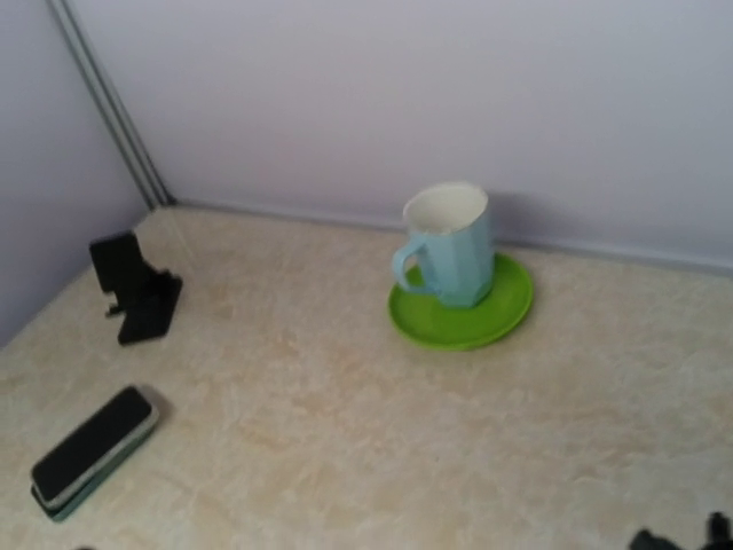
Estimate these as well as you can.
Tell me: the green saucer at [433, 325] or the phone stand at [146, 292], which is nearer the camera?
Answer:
green saucer
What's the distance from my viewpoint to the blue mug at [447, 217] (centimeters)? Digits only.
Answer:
59
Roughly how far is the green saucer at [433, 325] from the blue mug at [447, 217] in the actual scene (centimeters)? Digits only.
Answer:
11
